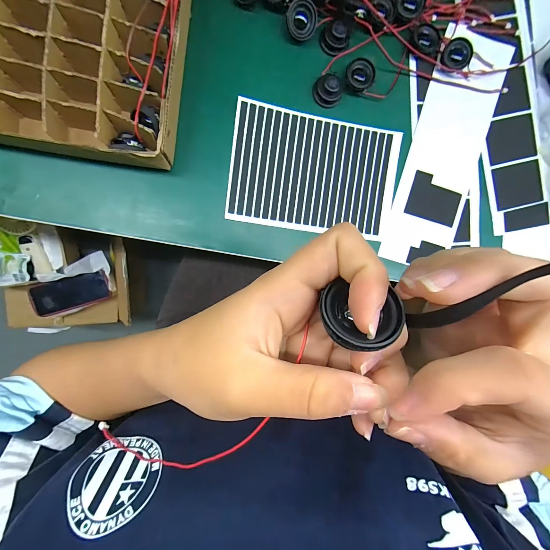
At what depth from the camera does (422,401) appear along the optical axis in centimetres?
9.2

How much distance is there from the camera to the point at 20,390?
7.53 inches

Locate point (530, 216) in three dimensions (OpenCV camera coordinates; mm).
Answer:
(317, -72, 344)

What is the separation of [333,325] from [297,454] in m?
0.147

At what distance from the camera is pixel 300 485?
7.25 inches

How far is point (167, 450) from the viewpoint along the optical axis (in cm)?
16.8

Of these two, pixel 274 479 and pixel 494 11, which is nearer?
pixel 274 479

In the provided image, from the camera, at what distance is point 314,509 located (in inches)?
6.92

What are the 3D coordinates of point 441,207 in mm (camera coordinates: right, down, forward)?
(190, -77, 317)

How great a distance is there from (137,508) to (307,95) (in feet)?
1.188

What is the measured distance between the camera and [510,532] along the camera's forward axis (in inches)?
7.56

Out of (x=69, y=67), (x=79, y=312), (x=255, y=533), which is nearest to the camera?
(x=255, y=533)

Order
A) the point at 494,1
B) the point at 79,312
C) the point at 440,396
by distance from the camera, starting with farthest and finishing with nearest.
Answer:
the point at 79,312
the point at 494,1
the point at 440,396

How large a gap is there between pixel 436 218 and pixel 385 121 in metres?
0.123

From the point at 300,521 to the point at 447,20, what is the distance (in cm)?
48.1

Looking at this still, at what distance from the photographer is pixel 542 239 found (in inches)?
15.89

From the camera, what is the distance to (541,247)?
40.9 cm

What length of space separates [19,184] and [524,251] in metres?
0.660

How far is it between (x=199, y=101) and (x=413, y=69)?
0.778ft

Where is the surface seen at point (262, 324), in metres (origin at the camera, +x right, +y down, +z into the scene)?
(-0.005, 0.019, 0.107)

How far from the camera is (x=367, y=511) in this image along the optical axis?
179mm

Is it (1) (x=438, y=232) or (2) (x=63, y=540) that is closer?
(2) (x=63, y=540)

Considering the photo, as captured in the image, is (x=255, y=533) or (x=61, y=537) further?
(x=255, y=533)
